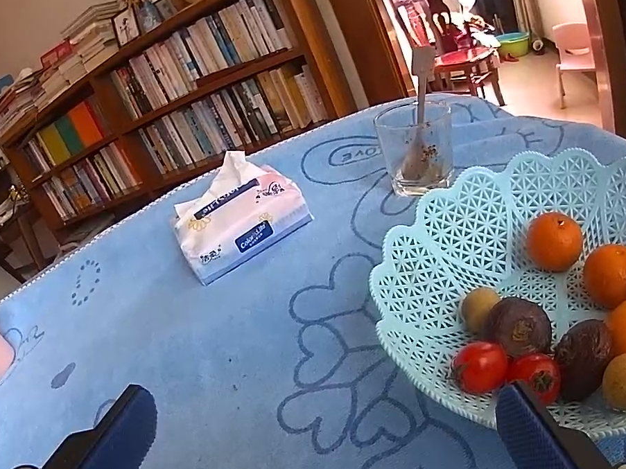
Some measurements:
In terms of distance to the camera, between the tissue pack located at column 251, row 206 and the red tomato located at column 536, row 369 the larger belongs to the tissue pack.
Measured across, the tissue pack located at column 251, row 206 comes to 0.121 metres.
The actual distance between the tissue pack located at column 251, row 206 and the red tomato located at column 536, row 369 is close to 0.295 metres.
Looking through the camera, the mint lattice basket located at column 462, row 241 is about 0.282 metres away.
